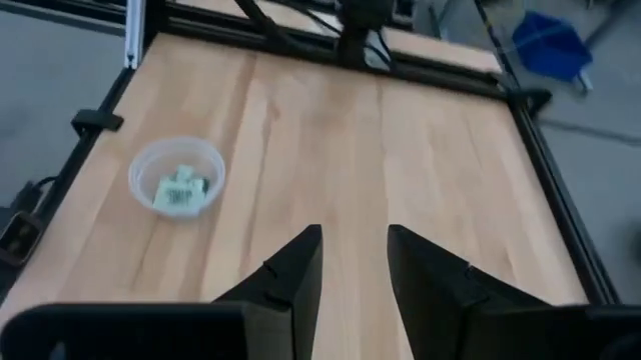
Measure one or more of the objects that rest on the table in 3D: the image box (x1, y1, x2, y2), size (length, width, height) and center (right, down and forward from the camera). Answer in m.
1. clear plastic bowl: [128, 137, 225, 218]; [0.126, 0.098, 0.036]; [-0.190, -0.009, 0.421] m

